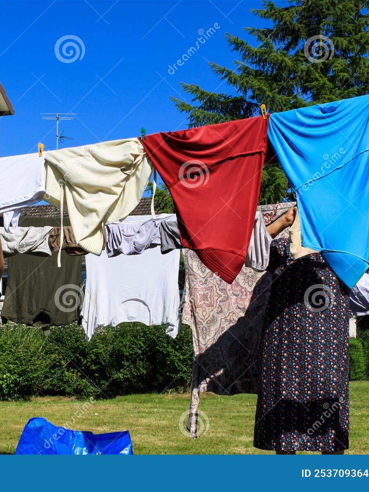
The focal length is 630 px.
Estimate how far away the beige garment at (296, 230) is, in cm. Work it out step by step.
Edge pixels: (296, 208), (318, 252)
Real size: about 33.3 cm
Apparent size = sqrt((318 - 296)^2 + (252 - 208)^2) = 49 px
Depth = focal length * real size / apparent size = 630 * 33.3 / 49 = 428.1 cm
